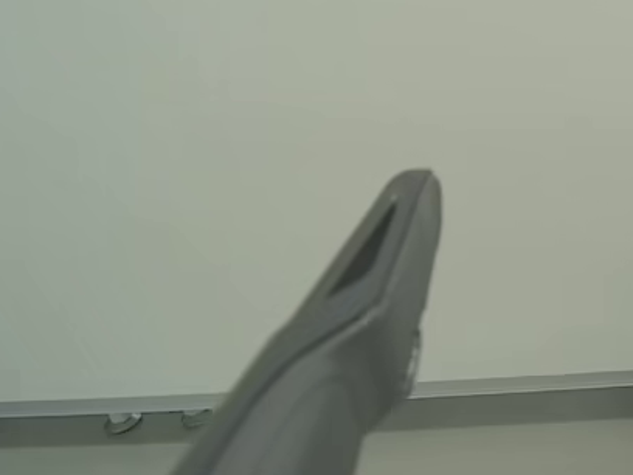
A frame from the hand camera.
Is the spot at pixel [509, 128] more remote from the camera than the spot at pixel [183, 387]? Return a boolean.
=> False
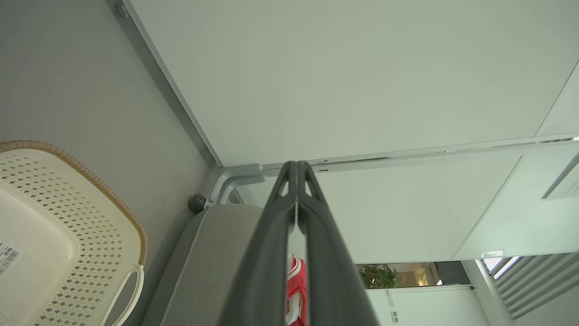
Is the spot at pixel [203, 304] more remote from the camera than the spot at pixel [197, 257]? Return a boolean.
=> False
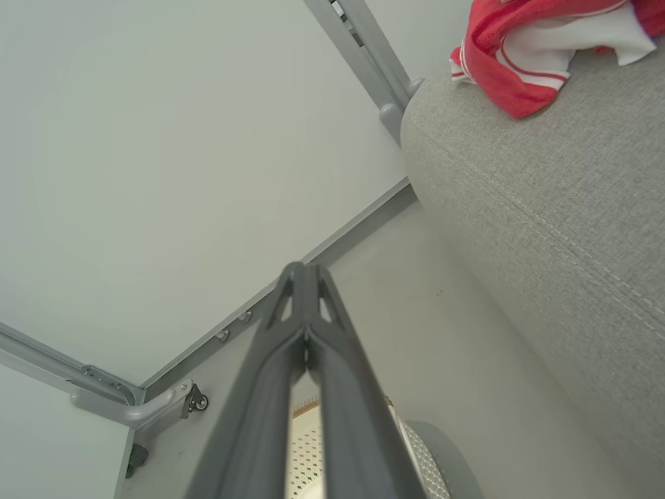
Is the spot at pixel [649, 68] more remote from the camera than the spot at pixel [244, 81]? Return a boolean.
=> False
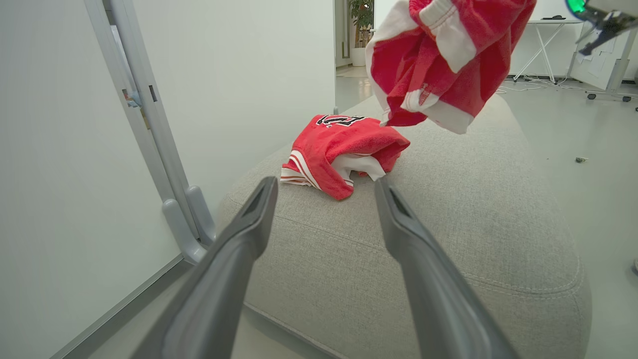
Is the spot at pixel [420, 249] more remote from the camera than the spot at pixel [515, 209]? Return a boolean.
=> False
